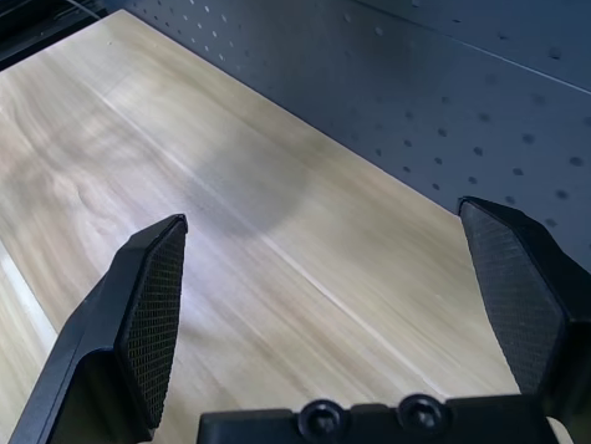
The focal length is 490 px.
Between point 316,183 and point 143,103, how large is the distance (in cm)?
17.9

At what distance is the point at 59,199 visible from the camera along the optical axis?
1.178 feet

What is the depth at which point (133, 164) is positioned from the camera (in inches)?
14.61

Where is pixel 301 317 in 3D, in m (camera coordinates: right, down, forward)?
(0.003, 0.054, 0.281)

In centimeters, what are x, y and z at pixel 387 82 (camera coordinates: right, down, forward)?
(5.2, -8.0, 27.5)

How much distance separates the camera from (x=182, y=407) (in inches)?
10.22

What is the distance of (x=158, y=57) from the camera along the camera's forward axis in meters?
0.45

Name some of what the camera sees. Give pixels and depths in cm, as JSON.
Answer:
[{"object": "pale wooden table", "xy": [92, 172], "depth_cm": 37.2}, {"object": "pegboard", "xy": [502, 10], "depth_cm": 19.5}]

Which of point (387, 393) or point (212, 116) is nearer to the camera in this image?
point (387, 393)

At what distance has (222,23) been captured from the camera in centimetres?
37.3

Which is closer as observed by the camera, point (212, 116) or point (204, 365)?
point (204, 365)

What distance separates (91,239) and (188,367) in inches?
4.79

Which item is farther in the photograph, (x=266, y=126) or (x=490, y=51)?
(x=266, y=126)

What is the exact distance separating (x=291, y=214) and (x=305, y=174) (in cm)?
3.5

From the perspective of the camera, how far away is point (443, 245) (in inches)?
11.77

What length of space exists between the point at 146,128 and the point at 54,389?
34.6 cm

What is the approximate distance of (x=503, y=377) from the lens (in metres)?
0.25

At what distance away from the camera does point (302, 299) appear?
0.945ft
